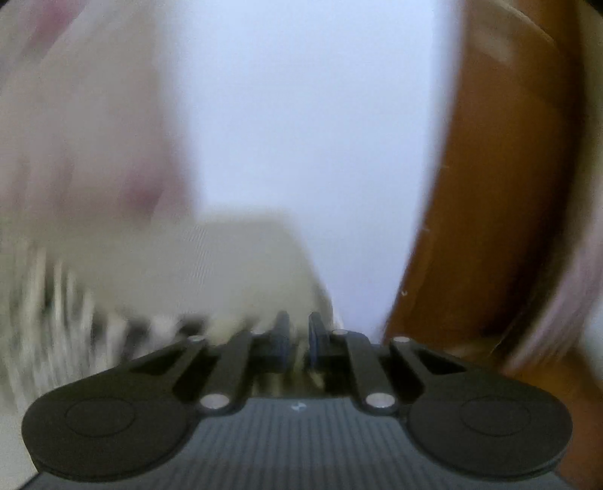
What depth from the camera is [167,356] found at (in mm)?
76

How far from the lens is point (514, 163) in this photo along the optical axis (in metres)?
0.404

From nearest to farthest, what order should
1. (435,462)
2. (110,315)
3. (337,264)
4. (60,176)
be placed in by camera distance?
(435,462) < (110,315) < (60,176) < (337,264)

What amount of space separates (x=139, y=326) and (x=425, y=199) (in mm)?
456

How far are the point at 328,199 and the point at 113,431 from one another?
42.0 centimetres

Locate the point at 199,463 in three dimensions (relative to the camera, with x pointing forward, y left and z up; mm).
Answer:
(37, 17, -37)

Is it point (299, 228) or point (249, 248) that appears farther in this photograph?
point (299, 228)

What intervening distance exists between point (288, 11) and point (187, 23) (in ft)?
0.429

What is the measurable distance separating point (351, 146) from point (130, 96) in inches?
12.62

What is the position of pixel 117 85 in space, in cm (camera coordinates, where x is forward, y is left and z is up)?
(26.8, 24.0, 21.9)

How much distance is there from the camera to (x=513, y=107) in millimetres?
341

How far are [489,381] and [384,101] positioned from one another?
1.273 ft

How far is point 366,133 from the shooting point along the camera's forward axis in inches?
14.75

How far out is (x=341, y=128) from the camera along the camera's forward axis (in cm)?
36.8

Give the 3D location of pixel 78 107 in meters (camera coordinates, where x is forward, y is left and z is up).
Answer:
(0.261, 0.302, 0.197)

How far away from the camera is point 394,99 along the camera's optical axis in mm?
345

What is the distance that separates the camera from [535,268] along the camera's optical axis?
1.832ft

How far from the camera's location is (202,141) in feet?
1.177

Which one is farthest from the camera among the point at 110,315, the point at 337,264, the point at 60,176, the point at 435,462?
the point at 337,264

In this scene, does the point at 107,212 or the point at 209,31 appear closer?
the point at 209,31

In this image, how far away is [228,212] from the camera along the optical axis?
431mm

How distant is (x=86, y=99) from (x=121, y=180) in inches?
5.52

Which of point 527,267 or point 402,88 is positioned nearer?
point 402,88
